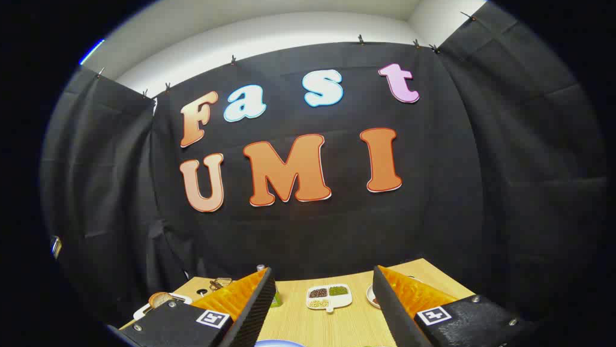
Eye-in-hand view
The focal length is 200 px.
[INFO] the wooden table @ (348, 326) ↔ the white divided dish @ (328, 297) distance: 6.7 in
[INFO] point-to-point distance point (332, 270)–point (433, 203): 22.8 in
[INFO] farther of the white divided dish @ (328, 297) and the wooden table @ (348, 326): the white divided dish
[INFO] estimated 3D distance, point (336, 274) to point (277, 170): 23.7 in
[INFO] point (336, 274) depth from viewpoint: 30.6 in
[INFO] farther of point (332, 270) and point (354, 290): point (332, 270)
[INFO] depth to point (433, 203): 29.5 in
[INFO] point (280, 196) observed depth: 32.6 in
